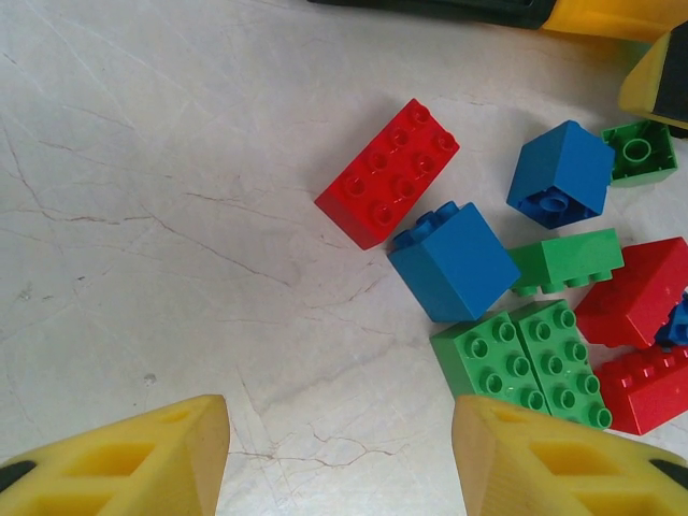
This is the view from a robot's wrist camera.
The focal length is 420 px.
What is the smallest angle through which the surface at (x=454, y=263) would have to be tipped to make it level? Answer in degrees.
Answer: 2
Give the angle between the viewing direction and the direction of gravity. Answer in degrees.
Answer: 23
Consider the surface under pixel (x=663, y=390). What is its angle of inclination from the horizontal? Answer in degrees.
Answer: 2
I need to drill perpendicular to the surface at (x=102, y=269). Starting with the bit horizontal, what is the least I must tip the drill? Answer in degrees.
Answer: 90
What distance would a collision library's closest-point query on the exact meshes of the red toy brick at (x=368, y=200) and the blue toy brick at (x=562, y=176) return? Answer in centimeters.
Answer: 4.6
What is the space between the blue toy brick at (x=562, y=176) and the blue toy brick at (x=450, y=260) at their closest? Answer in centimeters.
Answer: 4.4
